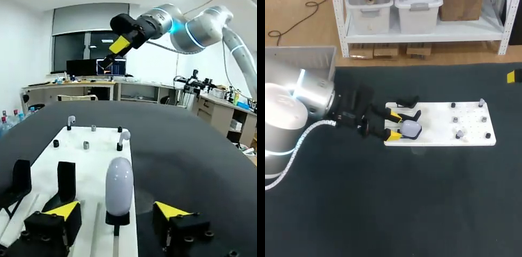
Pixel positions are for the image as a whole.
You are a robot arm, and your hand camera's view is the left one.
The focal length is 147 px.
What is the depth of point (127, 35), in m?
0.242
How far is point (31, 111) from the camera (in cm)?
164.2
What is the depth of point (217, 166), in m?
0.237
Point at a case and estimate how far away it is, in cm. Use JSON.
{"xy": [119, 184], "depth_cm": 11.6}
